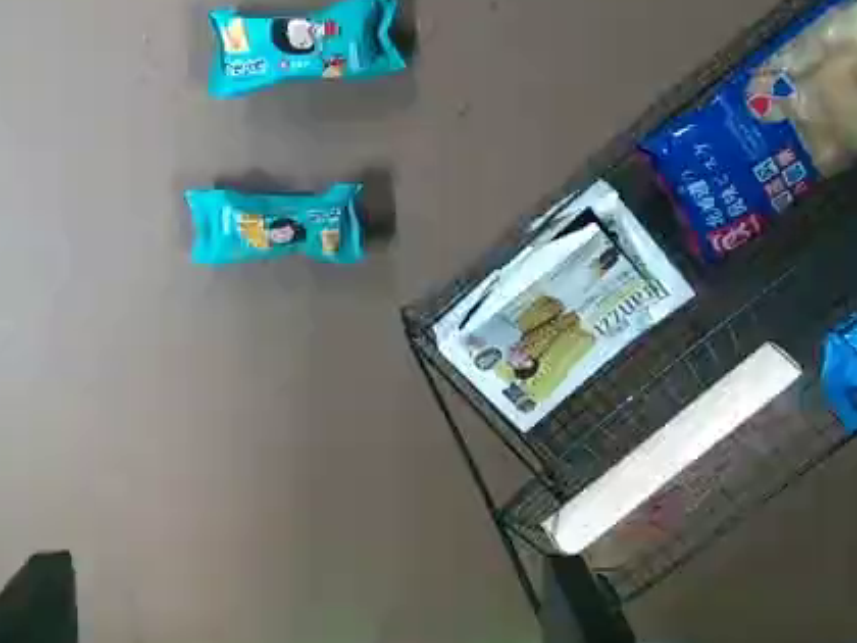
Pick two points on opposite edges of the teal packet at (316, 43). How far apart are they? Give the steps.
True size ≈ 11.3 cm
Opposite edges: (215, 53), (390, 36)
Apparent size = √((390 - 215)² + (53 - 36)²) = 176 px
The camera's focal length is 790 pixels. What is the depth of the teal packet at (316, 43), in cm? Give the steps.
Depth = focal length · true size / apparent size = 790 · 11.3 / 176 = 50.7 cm
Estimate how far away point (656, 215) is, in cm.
55.9
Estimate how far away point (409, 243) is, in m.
0.580
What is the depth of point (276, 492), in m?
0.634
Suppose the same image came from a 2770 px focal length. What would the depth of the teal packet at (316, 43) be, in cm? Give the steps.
Depth = focal length · true size / apparent size = 2770 · 11.3 / 176 = 177.8 cm
